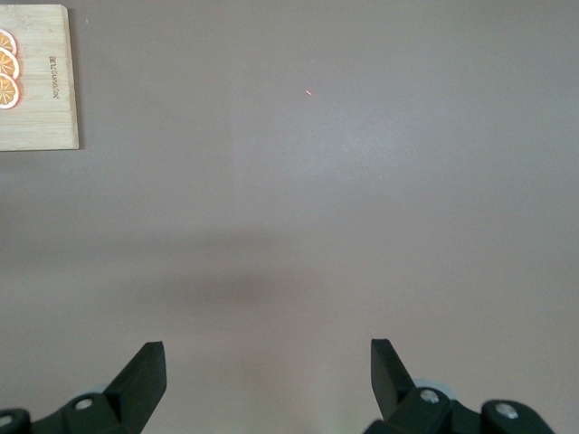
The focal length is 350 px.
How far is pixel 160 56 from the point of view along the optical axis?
605 mm

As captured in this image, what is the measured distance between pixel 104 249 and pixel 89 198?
0.316 feet

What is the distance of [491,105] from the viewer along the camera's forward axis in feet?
2.019

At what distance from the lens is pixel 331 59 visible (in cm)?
60.6

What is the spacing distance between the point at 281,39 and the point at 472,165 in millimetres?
406

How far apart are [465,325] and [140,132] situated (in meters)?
0.699

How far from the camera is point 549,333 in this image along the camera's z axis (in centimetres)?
66.4

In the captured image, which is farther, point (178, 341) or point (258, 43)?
point (178, 341)

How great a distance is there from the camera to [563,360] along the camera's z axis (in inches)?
26.39

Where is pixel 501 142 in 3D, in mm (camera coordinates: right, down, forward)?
(376, -137, 623)

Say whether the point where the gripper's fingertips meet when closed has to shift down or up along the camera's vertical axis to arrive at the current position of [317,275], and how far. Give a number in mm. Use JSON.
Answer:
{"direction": "down", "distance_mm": 46}

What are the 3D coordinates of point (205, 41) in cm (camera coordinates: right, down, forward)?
(-14.9, -30.7, 60.2)

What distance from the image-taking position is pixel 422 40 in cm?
60.2

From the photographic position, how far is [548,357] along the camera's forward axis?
0.670m

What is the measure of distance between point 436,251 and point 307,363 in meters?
0.324

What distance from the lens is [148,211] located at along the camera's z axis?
0.636 meters

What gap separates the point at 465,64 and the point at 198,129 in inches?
18.99

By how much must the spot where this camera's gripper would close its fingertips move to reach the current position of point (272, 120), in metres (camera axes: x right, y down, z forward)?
(-0.023, -0.232, 0.454)

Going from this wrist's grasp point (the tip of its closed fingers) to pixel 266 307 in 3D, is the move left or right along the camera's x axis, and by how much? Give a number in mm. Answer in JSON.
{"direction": "left", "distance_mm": 37}

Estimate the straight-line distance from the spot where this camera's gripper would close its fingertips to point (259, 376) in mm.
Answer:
569

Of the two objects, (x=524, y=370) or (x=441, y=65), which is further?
(x=524, y=370)

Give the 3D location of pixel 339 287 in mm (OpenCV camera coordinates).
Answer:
(89, 128, 653)

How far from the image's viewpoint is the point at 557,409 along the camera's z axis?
68.2cm

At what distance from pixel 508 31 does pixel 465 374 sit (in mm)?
634
